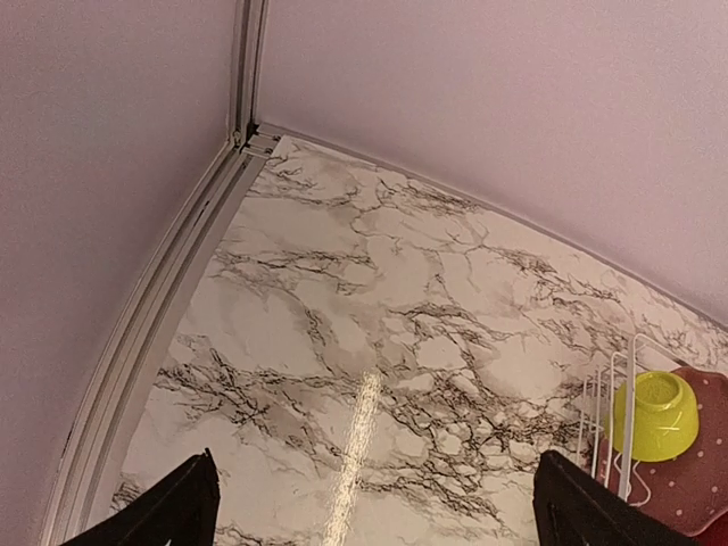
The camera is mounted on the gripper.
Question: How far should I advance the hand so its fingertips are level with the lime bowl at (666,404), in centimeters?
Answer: 14.6 cm

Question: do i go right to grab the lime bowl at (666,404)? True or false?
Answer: True

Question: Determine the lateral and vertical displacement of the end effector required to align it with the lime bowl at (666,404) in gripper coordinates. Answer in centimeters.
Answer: 28.4 cm right / 14.0 cm down

